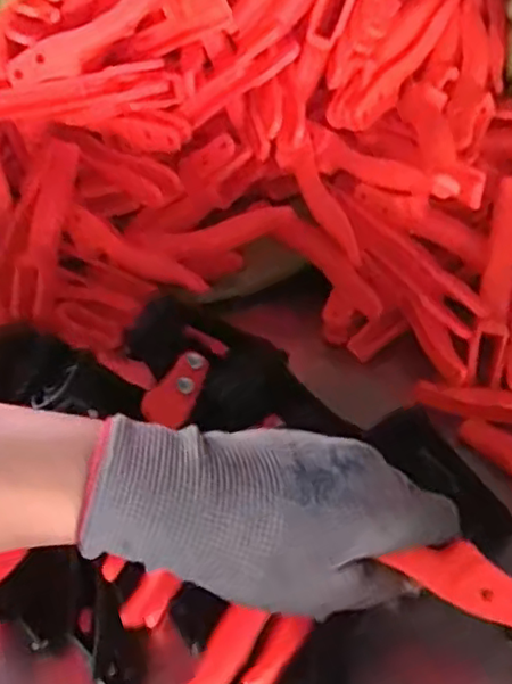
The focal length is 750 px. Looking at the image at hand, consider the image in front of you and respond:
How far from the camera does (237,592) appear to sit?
0.263 metres

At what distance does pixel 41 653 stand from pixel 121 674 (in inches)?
1.79

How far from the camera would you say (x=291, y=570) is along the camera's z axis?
263mm

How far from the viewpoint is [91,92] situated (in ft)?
1.636

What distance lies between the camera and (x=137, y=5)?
0.480 m

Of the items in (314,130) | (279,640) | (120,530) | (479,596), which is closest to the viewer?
(120,530)

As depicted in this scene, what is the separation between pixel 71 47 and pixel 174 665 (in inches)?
14.85

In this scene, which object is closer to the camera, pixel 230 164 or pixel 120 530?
pixel 120 530

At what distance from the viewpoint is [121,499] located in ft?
0.831

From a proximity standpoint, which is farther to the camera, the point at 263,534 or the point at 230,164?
the point at 230,164

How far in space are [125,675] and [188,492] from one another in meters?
0.143

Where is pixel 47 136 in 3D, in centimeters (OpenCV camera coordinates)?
(-13.6, -13.3, 51.2)

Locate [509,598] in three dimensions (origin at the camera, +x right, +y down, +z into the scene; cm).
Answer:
(10.3, 10.4, 29.4)

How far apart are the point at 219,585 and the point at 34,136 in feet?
1.171

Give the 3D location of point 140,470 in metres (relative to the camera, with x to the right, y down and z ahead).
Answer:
(-0.040, 0.045, 0.260)

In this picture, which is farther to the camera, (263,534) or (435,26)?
(435,26)

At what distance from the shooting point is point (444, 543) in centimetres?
30.3

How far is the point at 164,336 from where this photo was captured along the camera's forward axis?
44.5 cm

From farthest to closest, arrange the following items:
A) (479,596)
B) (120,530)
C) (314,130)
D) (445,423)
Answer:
(314,130), (445,423), (479,596), (120,530)

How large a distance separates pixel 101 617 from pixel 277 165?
0.308m

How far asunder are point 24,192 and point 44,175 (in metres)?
0.024

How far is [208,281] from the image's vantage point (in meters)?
0.500

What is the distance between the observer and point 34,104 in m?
0.499
